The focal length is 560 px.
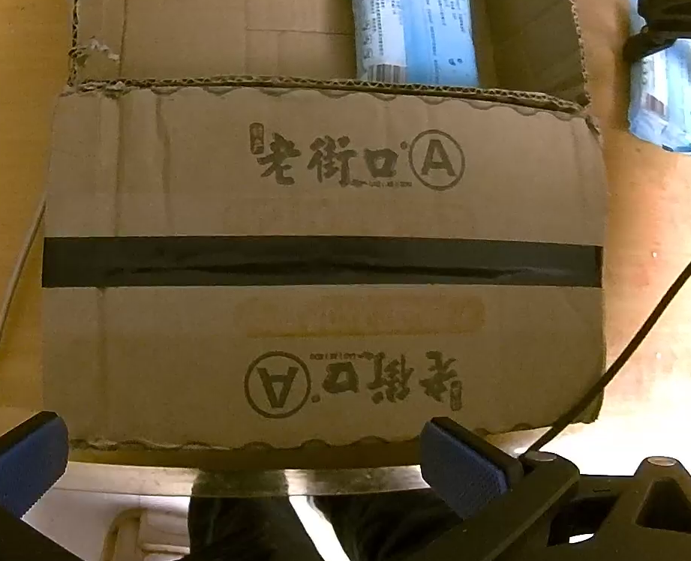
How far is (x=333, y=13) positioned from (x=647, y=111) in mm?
211

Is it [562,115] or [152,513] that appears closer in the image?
[562,115]

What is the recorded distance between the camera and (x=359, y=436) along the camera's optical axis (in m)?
0.193

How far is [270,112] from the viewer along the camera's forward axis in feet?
0.625

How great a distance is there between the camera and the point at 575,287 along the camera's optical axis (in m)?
0.215

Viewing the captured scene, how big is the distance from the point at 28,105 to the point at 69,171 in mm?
115

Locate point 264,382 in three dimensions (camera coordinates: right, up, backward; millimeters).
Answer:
(-27, -35, -186)

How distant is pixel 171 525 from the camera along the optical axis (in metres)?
0.883

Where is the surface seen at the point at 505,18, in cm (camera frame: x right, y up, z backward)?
(9.6, 14.7, -28.6)

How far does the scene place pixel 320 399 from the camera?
0.623 ft

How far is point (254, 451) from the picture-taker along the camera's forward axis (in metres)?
0.186

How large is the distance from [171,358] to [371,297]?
0.236 ft

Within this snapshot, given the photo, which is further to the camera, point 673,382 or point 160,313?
point 673,382

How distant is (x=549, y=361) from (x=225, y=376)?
0.126m

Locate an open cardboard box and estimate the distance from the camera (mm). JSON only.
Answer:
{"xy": [322, 265], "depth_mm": 192}

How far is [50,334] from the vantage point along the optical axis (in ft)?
0.553

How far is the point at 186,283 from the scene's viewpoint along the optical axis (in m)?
0.181

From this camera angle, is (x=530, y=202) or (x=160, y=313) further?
(x=530, y=202)
